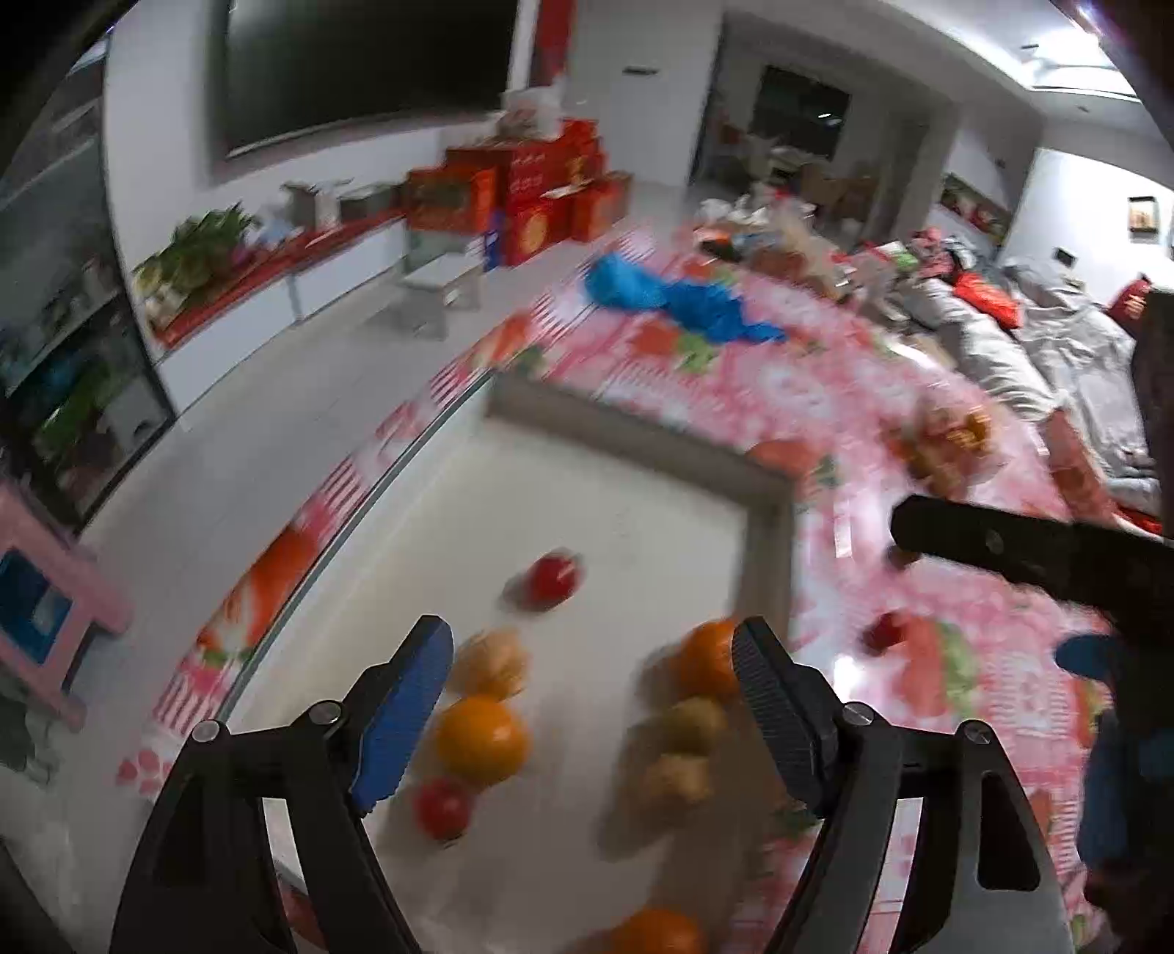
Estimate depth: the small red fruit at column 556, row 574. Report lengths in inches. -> 8.0 inches.
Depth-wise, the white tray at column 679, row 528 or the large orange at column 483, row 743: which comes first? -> The large orange.
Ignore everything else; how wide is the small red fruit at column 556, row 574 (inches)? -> 1.1 inches.
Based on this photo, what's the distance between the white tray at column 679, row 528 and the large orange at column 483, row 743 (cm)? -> 16.3 centimeters.
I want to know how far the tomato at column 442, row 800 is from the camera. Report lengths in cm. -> 13.2 centimeters.
